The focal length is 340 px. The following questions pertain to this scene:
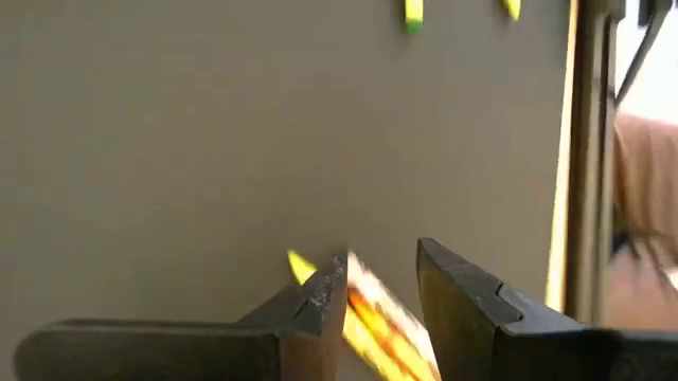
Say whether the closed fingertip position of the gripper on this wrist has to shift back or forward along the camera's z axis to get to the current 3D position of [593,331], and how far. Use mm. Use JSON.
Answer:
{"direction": "back", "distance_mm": 73}

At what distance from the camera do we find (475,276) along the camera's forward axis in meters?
0.076

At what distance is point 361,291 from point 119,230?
97 millimetres

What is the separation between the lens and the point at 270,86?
0.149 metres

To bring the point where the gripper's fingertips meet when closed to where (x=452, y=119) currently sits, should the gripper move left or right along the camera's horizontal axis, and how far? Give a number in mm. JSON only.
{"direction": "right", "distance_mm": 47}

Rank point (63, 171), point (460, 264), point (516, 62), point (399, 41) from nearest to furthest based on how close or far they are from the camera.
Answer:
1. point (460, 264)
2. point (63, 171)
3. point (399, 41)
4. point (516, 62)

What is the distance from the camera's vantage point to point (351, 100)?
160 mm

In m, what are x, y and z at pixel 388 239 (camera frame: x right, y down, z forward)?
(0.021, 0.021, 0.157)

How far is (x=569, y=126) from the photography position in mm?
203

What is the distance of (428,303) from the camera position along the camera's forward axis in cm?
8.7

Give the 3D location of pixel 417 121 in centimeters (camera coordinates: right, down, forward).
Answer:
(3.7, -3.6, 17.0)

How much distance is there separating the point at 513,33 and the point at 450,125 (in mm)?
76

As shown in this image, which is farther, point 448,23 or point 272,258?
point 448,23

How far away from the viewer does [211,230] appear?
134mm

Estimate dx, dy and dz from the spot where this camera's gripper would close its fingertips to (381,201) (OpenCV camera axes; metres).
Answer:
(0.008, -0.015, 0.049)

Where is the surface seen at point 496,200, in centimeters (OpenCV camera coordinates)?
(8.0, 0.4, 17.8)

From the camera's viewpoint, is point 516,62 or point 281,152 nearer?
point 281,152

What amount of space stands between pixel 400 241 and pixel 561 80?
146mm

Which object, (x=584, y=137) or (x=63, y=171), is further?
(x=584, y=137)

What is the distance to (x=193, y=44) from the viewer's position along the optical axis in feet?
0.465

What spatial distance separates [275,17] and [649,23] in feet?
0.687

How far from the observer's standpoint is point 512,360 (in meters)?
0.051

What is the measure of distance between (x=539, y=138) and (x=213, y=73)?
174mm

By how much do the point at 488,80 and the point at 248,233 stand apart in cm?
15.0

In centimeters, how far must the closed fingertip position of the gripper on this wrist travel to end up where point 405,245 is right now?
5.3

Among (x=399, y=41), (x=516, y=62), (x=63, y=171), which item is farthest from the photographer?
(x=516, y=62)

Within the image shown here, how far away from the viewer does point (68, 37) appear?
12.8cm
